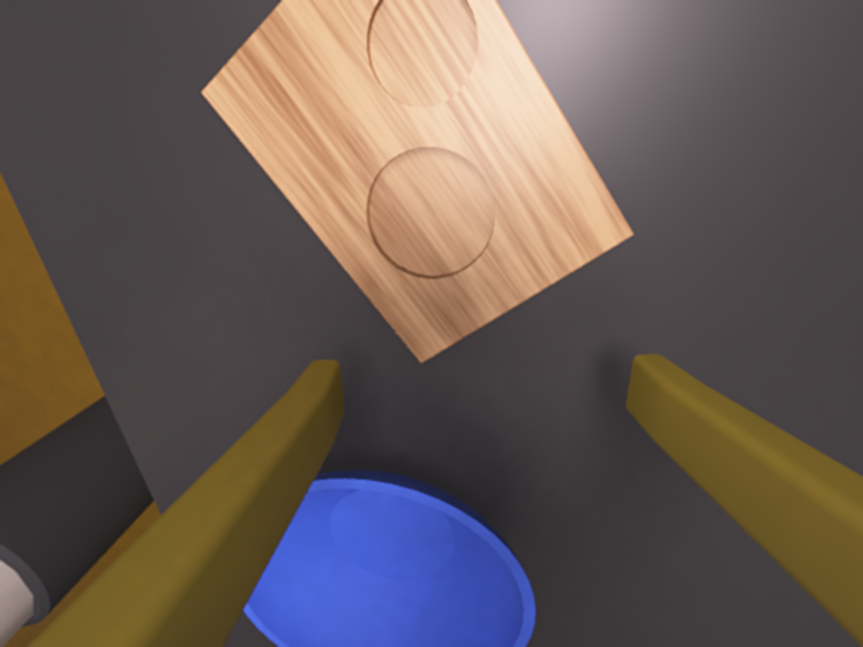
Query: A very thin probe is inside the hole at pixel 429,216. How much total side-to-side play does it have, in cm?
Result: 4.1
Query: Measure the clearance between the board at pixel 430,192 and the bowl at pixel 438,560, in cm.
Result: 4.4
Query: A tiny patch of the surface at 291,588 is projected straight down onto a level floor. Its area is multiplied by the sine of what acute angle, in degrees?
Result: 44
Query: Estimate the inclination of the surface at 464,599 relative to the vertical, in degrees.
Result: 50
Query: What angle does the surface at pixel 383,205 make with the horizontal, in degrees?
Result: 0
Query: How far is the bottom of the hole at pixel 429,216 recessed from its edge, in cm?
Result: 0.4
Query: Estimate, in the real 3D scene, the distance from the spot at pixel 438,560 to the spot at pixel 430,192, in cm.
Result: 17.6
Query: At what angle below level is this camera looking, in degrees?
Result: 65
